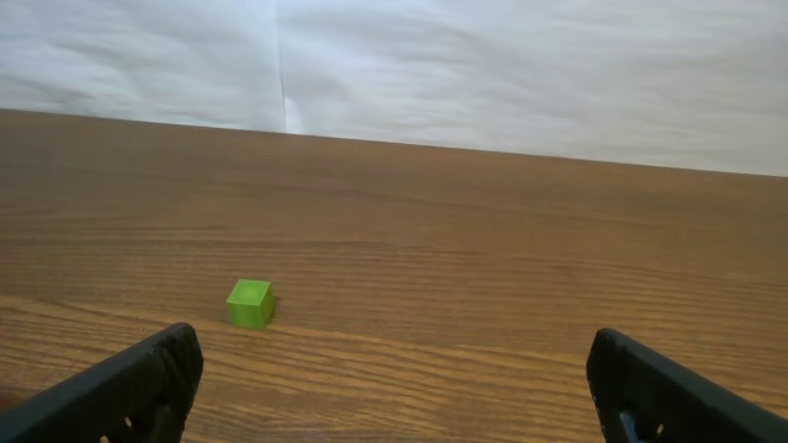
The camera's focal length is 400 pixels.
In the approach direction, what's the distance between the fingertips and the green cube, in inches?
6.7 inches
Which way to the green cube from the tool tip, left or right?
left
